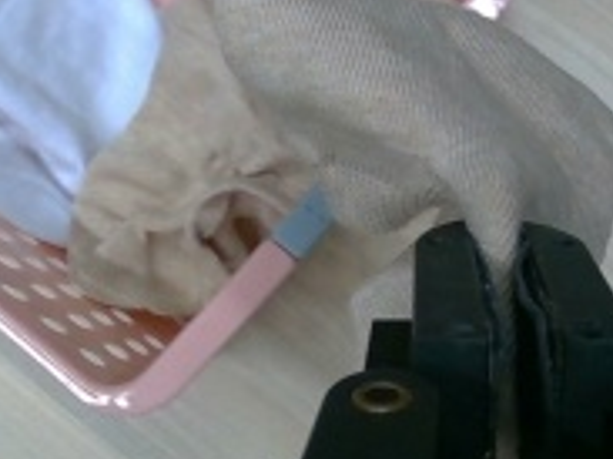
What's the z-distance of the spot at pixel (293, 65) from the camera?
106 millimeters
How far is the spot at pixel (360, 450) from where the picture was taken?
64 millimeters
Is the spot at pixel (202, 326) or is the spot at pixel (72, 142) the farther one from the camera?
the spot at pixel (72, 142)
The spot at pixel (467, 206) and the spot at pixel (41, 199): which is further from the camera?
the spot at pixel (41, 199)
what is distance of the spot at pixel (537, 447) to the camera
81 millimeters
